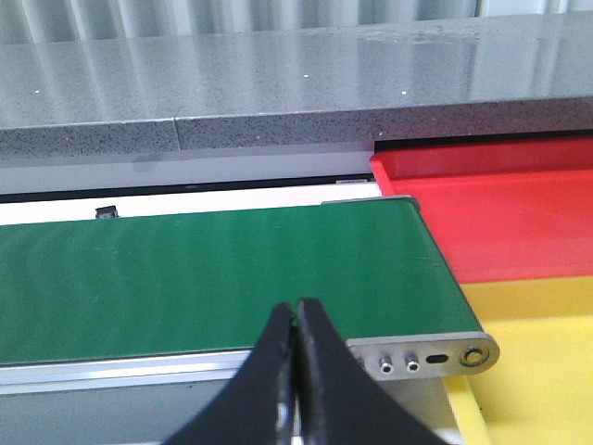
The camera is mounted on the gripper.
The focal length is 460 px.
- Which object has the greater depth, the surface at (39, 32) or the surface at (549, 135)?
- The surface at (39, 32)
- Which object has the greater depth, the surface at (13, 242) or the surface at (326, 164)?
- The surface at (326, 164)
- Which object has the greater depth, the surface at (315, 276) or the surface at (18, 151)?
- The surface at (18, 151)
